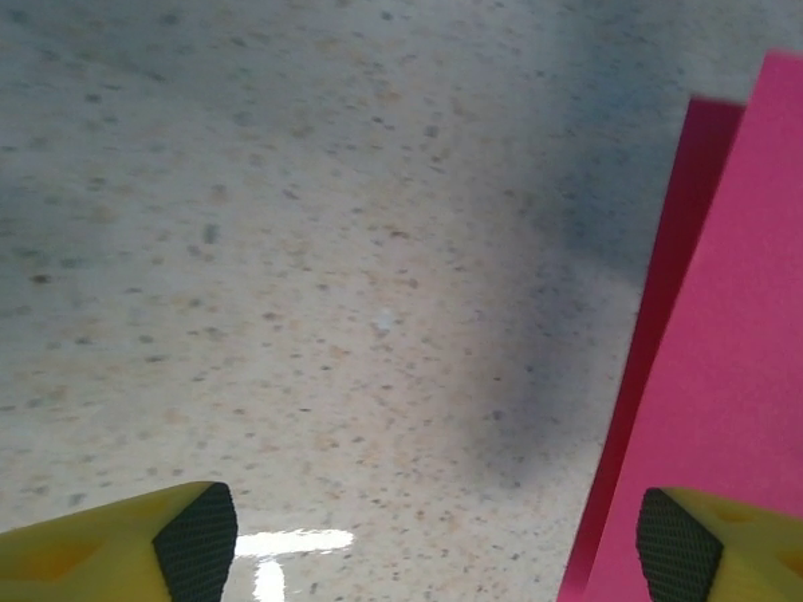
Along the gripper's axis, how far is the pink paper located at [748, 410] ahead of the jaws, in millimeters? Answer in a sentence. Moving straight along its axis, the tool tip reaches the level of the pink paper located at [748, 410] after 54 millimeters.
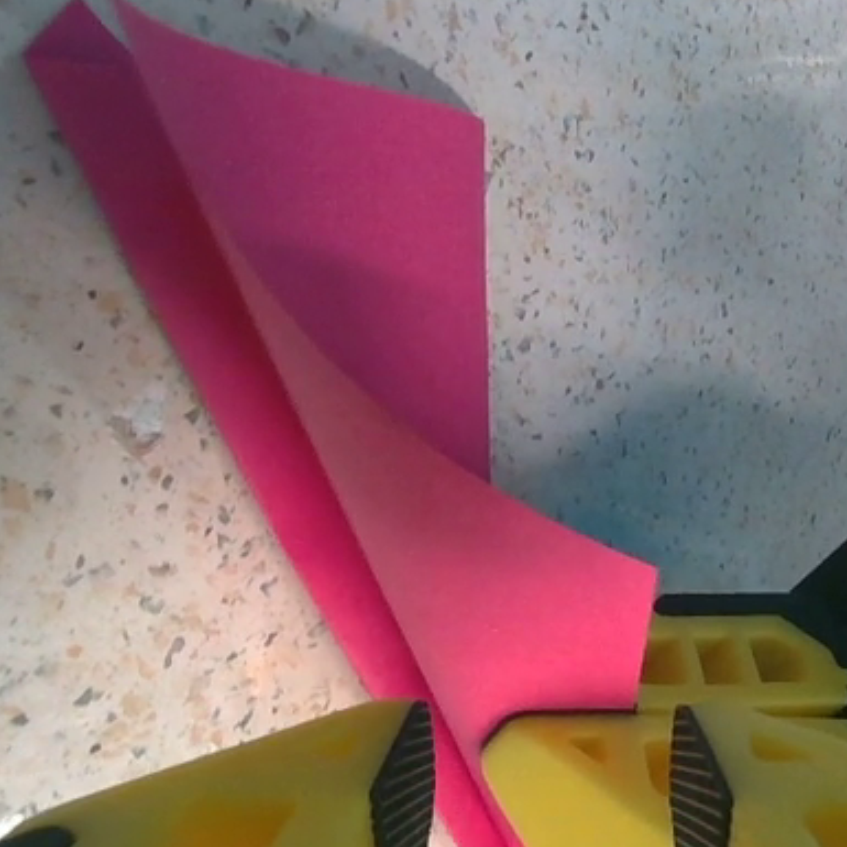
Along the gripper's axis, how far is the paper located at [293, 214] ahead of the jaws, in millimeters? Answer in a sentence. Moving straight along its axis, the tool tip reaches the level of the paper located at [293, 214] after 65 millimeters.
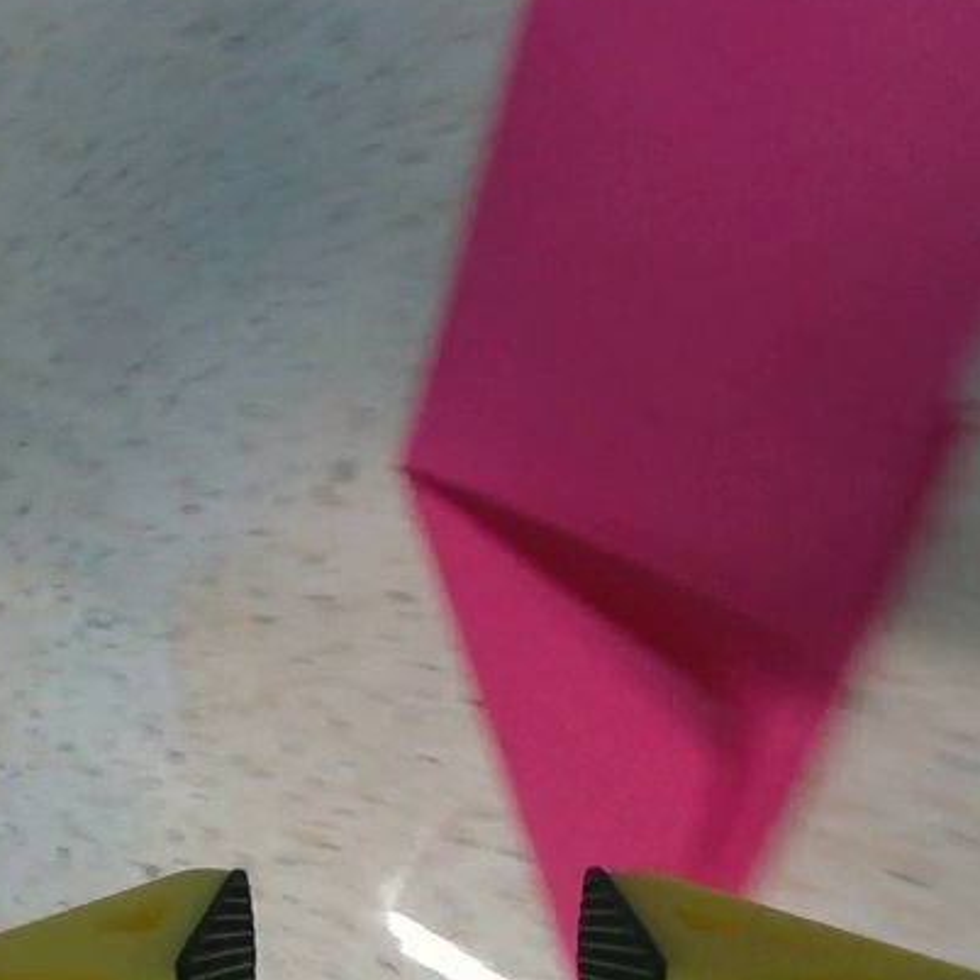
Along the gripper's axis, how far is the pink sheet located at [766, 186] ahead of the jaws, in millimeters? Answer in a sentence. Moving straight along its axis, the tool tip reaches the level of the pink sheet located at [766, 186] after 110 millimeters.
